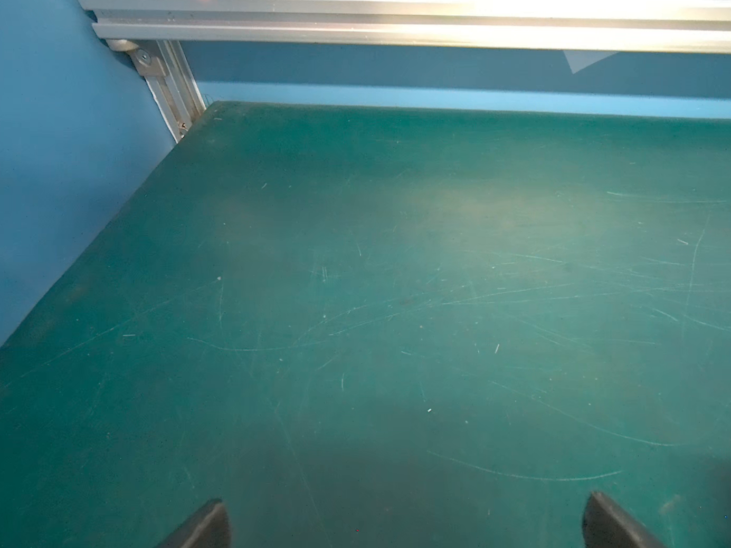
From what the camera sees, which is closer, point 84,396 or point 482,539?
point 482,539

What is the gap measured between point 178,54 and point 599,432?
1.523 feet

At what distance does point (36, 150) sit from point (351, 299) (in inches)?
10.97

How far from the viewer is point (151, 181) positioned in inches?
11.78

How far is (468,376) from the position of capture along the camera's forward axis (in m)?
0.171

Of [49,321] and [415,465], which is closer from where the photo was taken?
[415,465]

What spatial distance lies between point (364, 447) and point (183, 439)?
0.272ft

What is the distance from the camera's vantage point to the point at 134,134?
0.386 metres

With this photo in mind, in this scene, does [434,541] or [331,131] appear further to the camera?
[331,131]

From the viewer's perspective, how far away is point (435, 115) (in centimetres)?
33.3

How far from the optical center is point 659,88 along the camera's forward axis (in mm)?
309

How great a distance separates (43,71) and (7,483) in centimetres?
28.5

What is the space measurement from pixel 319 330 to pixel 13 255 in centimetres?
24.7

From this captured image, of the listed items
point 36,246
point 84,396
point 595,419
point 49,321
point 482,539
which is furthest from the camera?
point 36,246

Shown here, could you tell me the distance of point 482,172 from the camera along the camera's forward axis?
0.273 meters

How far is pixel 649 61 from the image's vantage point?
30.0cm

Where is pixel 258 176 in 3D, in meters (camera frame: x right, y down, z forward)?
(-0.082, -0.071, 0.293)

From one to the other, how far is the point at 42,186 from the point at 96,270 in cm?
12.1

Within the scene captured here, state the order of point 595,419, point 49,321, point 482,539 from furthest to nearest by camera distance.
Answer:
1. point 49,321
2. point 595,419
3. point 482,539

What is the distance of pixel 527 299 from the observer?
0.196 m

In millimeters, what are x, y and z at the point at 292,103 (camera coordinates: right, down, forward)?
(-69, -156, 366)

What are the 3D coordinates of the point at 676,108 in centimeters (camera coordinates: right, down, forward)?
(29.8, -14.8, 31.3)

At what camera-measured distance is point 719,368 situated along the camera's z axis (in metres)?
0.159
